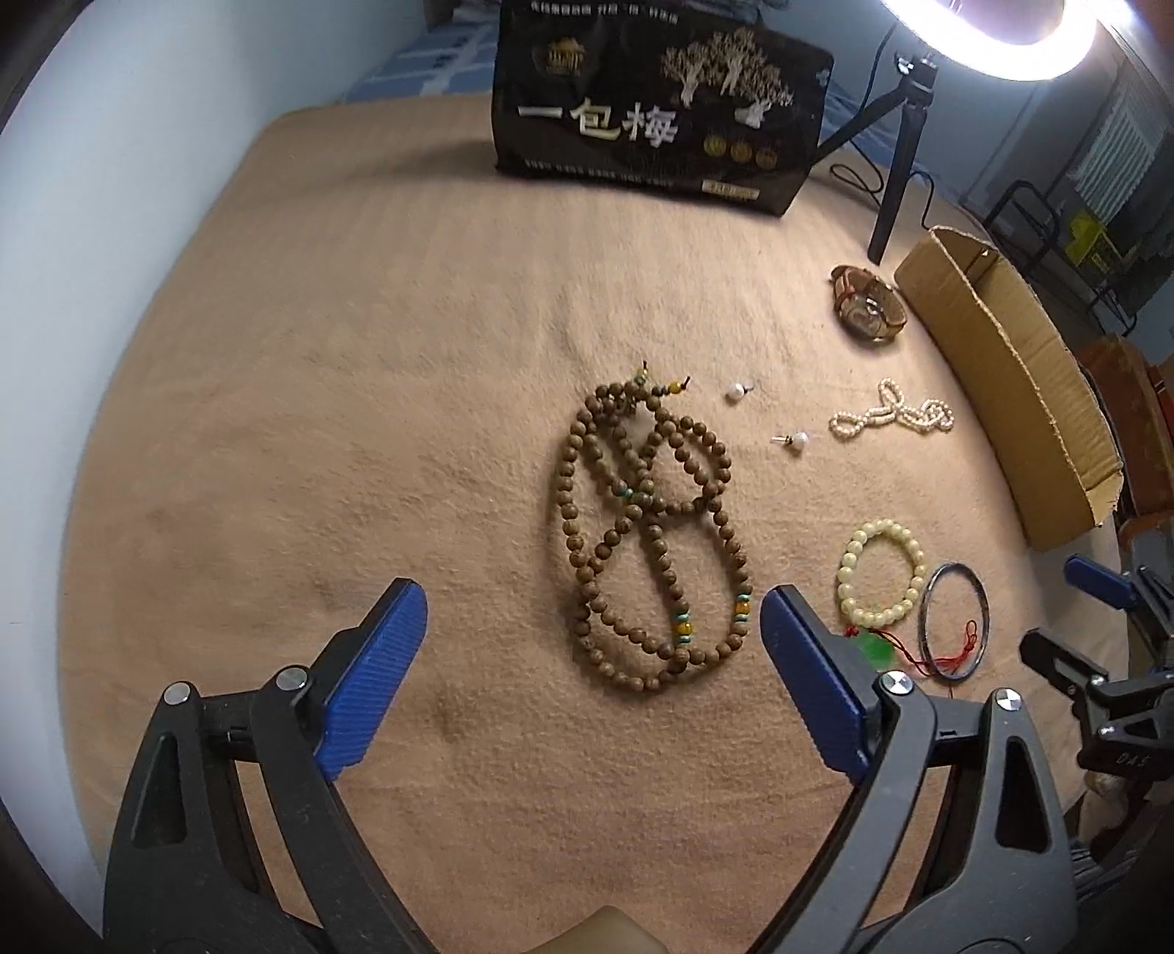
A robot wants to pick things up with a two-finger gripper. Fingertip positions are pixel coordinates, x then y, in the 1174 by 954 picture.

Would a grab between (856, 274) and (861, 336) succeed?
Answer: Yes

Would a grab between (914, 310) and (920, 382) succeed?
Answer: No

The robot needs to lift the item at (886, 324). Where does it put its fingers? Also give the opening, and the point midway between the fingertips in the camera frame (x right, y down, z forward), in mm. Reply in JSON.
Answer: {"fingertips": [[819, 263], [906, 346]], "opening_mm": 87, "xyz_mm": [195, -112, 263]}

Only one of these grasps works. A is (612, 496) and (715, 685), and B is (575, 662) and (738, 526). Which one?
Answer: B

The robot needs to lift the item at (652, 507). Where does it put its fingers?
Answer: [[540, 568], [729, 487]]

